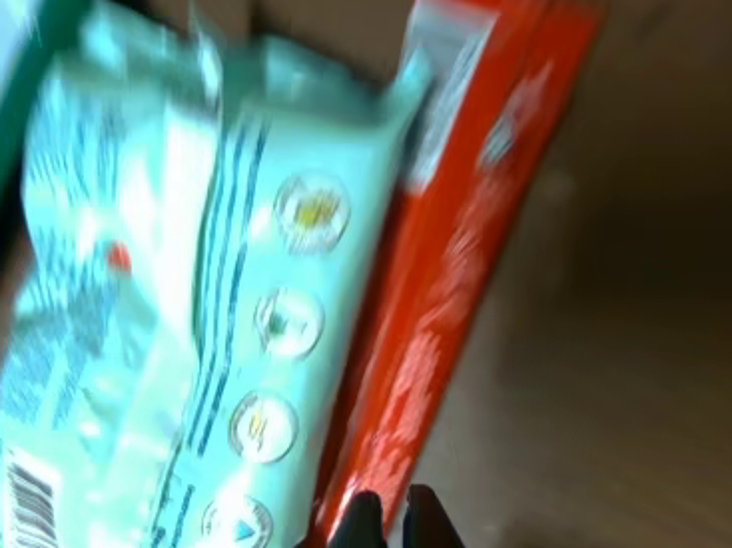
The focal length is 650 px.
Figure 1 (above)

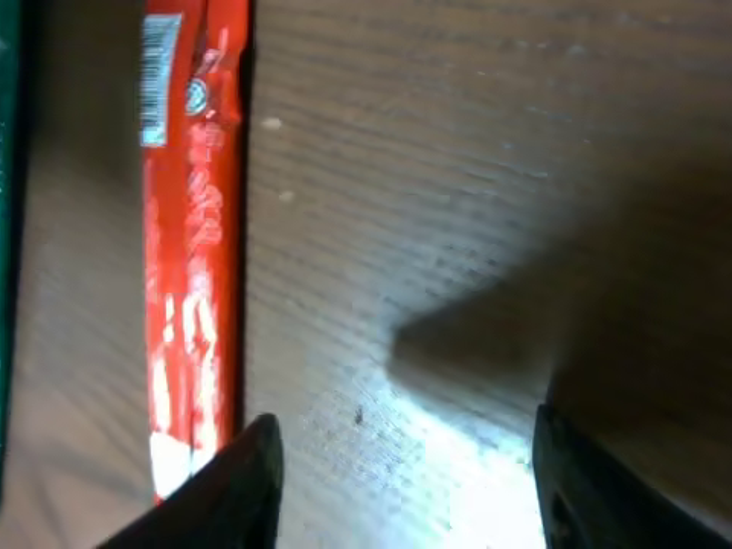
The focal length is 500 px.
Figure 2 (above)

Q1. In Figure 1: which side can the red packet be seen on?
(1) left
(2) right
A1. 2

